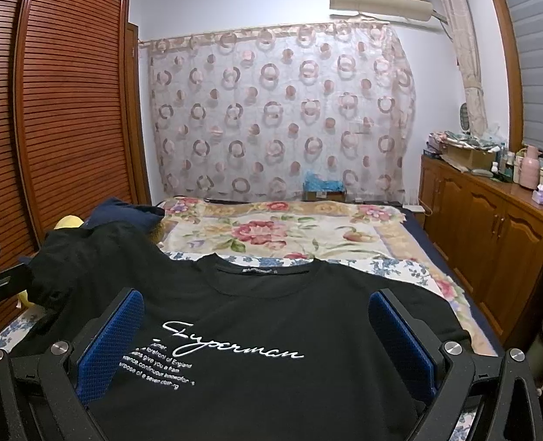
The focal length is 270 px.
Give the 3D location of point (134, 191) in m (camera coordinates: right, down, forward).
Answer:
(-0.699, -0.148, 1.252)

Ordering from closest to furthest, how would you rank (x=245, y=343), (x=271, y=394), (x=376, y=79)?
(x=271, y=394) → (x=245, y=343) → (x=376, y=79)

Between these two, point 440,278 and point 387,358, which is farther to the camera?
point 440,278

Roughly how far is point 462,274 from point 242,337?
1.54 m

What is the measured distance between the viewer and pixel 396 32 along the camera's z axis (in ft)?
4.89

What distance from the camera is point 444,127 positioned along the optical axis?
66.34 inches

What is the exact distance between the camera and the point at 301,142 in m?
1.92

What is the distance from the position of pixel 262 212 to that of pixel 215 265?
96.3cm

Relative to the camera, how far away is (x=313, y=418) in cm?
17.8

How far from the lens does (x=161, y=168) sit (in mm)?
2054

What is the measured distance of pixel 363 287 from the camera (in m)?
0.34

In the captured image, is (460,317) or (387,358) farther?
(460,317)

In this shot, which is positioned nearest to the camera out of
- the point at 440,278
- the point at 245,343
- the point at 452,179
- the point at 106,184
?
the point at 245,343

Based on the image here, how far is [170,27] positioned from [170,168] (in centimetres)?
119.4

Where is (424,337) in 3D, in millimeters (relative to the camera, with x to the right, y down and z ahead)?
(52, 39, 75)

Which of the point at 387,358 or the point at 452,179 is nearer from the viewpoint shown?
the point at 387,358

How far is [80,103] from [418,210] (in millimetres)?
2137

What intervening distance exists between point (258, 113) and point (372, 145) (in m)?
0.87

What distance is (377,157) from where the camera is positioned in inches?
72.86

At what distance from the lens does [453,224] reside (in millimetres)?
1398

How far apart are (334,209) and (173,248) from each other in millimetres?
809

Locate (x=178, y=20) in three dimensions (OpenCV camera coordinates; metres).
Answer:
(-0.713, -1.583, 1.618)

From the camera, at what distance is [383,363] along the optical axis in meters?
0.22
